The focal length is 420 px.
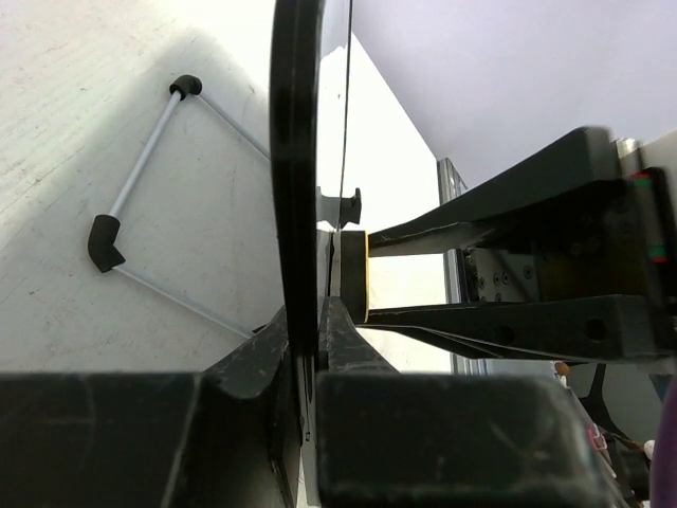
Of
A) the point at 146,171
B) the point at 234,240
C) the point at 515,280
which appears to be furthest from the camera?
the point at 234,240

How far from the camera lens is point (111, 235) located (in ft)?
0.616

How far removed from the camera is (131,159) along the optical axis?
0.214m

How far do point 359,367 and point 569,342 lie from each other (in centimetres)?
9.3

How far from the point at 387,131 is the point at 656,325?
51.9 centimetres

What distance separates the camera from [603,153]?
5.35 inches

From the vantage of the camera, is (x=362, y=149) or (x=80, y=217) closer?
(x=80, y=217)

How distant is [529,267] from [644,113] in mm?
783

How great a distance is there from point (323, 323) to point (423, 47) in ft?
2.387

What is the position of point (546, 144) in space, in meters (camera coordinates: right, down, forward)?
(0.425, -0.224, 0.811)

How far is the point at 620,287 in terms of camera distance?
0.138 m

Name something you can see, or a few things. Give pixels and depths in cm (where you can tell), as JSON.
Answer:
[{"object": "whiteboard", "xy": [294, 159], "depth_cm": 5.5}, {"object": "wire stand", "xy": [105, 243]}, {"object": "table", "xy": [96, 95], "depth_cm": 21.1}]

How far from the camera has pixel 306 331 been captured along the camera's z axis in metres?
0.084

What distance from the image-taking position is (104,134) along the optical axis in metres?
0.206

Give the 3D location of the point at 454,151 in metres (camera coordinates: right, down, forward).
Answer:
(0.252, -0.216, 0.843)

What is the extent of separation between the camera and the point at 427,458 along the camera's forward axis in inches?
1.17

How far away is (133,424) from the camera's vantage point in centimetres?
3.1

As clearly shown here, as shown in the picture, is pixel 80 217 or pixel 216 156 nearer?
pixel 80 217
